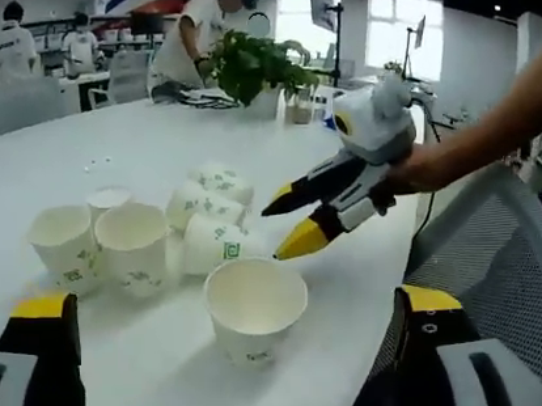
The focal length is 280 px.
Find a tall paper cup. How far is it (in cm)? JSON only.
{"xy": [191, 199], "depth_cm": 33.5}
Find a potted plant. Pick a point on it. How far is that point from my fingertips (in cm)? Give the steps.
Where the fingertips would meet: pixel (228, 272), depth ≈ 12.4 cm
Potted plant: pixel (252, 67), depth ≈ 81.7 cm
Ahead = object depth − fingertip depth = 81.7 − 12.4 = 69.3 cm
Right of the fingertips ≈ 5.9 cm
Down from the fingertips ≈ -35.1 cm
Straight-line distance = √(ahead² + right² + down²) = √(69.3² + 5.9² + (-35.1)²) = 77.9 cm
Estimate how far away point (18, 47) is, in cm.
158.7
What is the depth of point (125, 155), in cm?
61.6
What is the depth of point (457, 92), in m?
3.635
